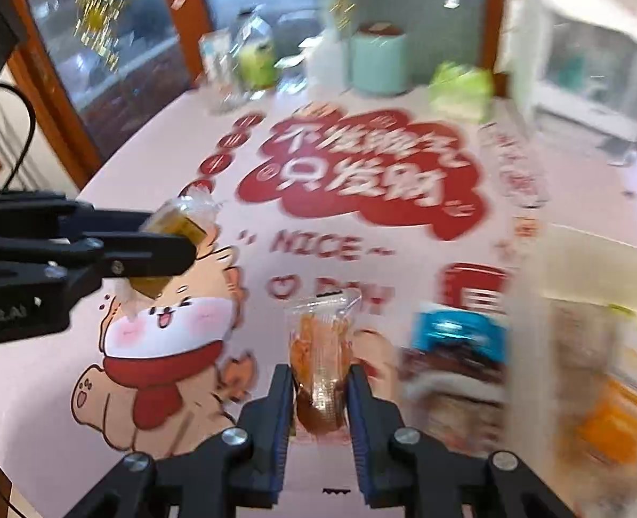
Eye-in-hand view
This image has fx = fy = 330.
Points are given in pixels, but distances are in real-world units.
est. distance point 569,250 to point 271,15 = 27 inches
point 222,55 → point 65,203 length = 24 inches
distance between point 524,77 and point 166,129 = 27 inches
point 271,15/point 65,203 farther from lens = point 271,15
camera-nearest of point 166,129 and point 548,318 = point 548,318
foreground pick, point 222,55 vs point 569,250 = point 569,250
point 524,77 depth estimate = 16 inches
